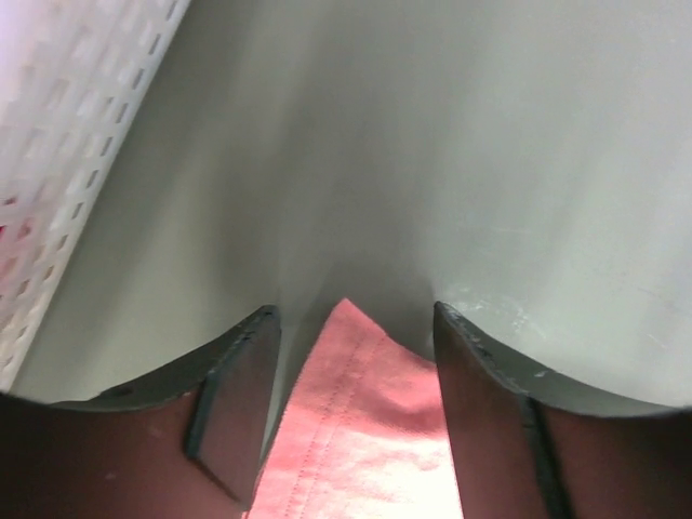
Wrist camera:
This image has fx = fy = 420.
Operator: Given the point at (256, 443) and the point at (570, 293), return the one closer to the camera.
Robot: The point at (256, 443).
Operator: Tell me how far it is between the point at (256, 443) and the point at (570, 293). No need to be exact.
Robot: ~12 centimetres.
Operator: Let me know the depth of the point at (38, 333). No need to be exact.
Robot: ~15 centimetres.
Operator: How far are the point at (625, 207) and the point at (38, 333) from each other? No need to be exact.
Robot: ~21 centimetres.
Operator: please estimate depth for the point at (625, 207)
No need to be exact.
Robot: ~15 centimetres.
Operator: What's the depth of the point at (520, 342) in this frame? No need to be exact.
Robot: ~15 centimetres.
